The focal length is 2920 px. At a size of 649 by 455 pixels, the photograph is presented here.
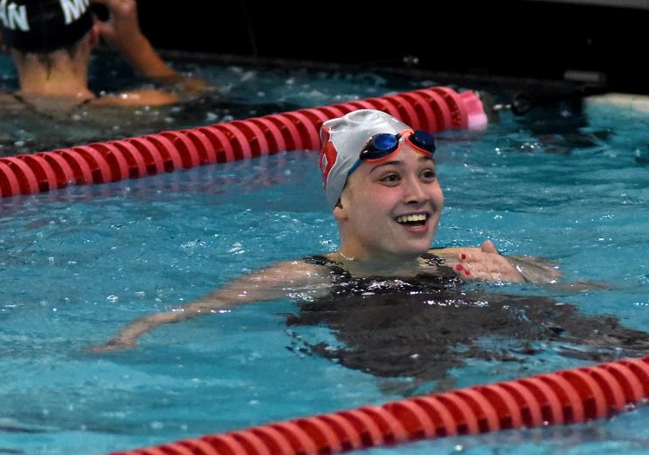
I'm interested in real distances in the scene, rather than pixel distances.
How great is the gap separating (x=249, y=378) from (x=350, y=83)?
7.86 meters

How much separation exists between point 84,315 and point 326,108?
4.82m

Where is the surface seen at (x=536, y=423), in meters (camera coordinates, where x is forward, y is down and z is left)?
(7.72, 0.52, -0.56)

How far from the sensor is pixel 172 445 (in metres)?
7.19

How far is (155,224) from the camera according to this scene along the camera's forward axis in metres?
11.5

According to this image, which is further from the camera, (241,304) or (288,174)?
(288,174)

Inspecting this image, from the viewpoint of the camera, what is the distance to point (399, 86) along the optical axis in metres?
16.1

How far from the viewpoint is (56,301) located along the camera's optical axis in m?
9.76

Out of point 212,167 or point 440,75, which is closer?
point 212,167

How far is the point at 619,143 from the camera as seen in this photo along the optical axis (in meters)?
13.9

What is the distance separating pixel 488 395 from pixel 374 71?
899 cm

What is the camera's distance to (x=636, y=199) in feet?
40.0

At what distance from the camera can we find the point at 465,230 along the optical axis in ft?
37.8

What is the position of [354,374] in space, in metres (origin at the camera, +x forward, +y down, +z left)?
(8.28, 0.42, -0.09)

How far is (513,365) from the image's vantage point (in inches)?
332

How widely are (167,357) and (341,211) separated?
3.32ft

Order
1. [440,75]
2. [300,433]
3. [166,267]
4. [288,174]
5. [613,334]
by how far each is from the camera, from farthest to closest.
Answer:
1. [440,75]
2. [288,174]
3. [166,267]
4. [613,334]
5. [300,433]

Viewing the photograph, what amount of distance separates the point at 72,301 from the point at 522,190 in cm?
323

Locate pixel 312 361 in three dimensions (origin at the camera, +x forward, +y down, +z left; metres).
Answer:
(8.55, 0.39, 0.04)

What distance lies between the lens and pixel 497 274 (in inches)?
374

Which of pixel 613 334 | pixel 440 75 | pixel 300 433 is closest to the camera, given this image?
pixel 300 433

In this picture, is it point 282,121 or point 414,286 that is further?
point 282,121

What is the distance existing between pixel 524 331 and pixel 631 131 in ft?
18.6
